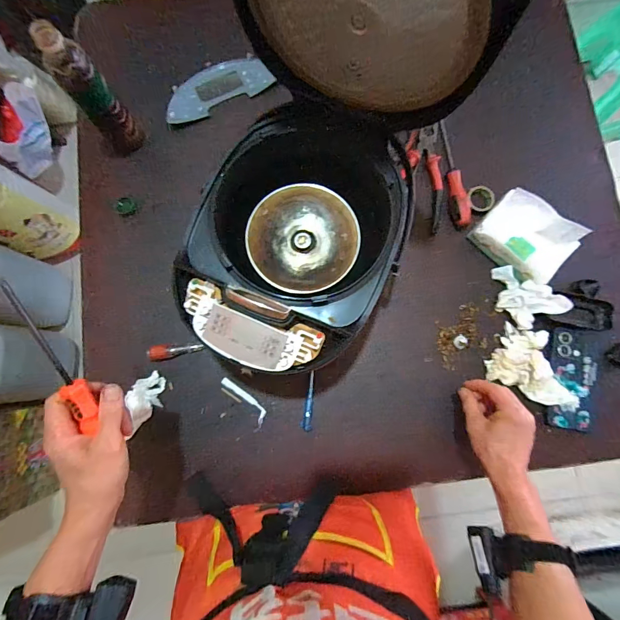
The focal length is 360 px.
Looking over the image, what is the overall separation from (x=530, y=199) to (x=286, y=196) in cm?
37.9

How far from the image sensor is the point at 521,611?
0.378 m

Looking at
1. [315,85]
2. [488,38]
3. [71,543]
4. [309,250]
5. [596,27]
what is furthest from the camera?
[596,27]

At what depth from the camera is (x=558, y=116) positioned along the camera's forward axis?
0.729 metres

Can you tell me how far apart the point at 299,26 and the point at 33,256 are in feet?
4.056

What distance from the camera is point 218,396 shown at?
0.591 meters

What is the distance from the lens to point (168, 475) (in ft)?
1.885

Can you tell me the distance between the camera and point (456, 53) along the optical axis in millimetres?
339

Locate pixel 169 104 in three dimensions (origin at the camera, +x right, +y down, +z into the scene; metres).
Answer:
(-0.253, -0.371, 0.648)

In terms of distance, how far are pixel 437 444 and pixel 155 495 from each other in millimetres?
462

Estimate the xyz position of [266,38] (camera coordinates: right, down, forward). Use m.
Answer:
(-0.050, -0.306, 0.407)

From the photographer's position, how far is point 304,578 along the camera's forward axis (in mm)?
382

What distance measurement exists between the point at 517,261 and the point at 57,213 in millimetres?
1382

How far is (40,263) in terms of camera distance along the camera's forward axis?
1236mm

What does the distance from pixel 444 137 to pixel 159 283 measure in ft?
1.910

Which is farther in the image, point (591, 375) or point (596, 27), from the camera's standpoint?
point (596, 27)

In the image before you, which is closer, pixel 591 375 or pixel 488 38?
pixel 488 38

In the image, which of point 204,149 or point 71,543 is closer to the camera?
point 71,543

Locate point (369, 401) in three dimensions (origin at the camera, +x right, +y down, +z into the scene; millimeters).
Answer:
(102, 155, 610)

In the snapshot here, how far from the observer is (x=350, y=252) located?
1.846 feet

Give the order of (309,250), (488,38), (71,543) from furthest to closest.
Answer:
(309,250)
(71,543)
(488,38)

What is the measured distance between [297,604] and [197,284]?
13.21 inches

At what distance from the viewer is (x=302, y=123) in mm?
502
